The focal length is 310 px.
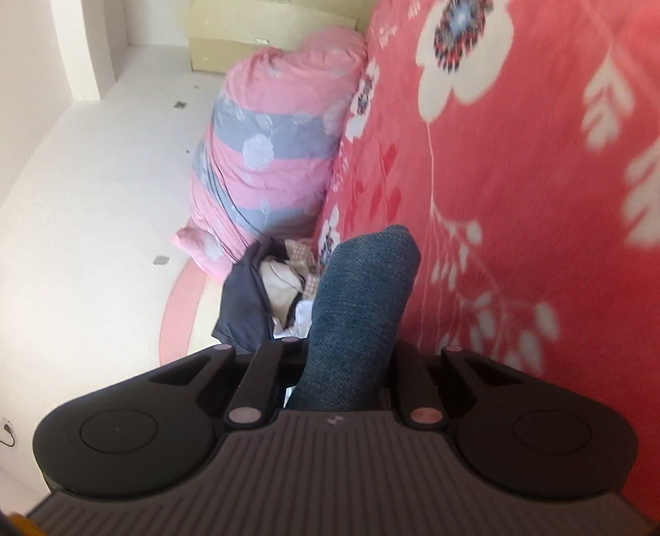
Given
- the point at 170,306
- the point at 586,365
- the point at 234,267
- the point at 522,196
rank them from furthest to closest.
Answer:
the point at 170,306
the point at 234,267
the point at 522,196
the point at 586,365

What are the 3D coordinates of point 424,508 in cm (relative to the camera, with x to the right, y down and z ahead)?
(1.3, 3.8, 3.3)

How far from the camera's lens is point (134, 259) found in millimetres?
1392

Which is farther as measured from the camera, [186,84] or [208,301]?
[186,84]

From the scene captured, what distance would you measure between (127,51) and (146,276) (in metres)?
2.496

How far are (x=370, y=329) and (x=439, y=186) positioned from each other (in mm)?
202

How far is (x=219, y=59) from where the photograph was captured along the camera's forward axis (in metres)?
1.954

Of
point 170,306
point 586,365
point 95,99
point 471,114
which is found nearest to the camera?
point 586,365

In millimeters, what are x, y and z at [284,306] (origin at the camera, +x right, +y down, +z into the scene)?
(-132, 136, 781)

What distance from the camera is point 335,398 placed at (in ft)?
0.255

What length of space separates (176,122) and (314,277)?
178.5 centimetres

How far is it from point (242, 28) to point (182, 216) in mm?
1398

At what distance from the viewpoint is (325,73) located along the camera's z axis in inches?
30.68

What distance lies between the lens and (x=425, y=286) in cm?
23.9

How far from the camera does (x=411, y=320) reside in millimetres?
243

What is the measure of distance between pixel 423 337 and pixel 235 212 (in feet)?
2.923

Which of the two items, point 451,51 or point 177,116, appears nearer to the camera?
point 451,51

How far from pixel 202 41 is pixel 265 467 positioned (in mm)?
2569

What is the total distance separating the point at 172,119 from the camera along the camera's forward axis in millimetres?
1823

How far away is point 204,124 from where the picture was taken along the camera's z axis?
1.865 meters

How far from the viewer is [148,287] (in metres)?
1.354

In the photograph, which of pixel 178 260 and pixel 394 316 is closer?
pixel 394 316

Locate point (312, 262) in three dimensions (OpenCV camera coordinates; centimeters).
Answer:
(-6.2, 2.3, 84.3)
